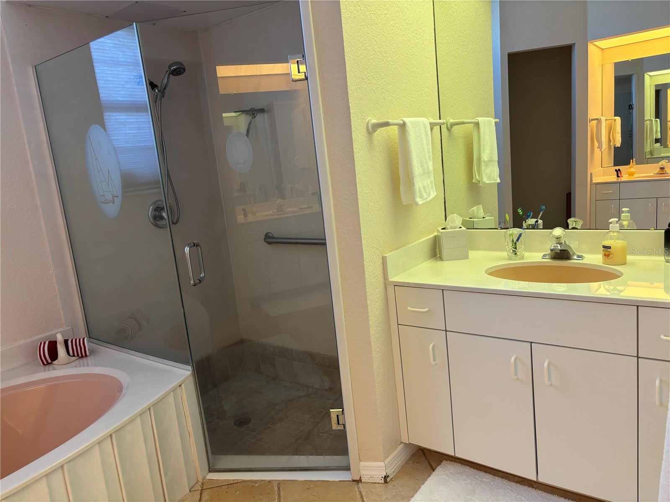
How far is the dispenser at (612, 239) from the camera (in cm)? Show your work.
Endpoints: (614, 218), (614, 265)
Real size ≈ 16.8 cm
Apparent size = 265 - 218 = 47 px
Focal length ≈ 500 px
Depth = focal length · real size / apparent size = 500 · 16.8 / 47 = 178.7 cm
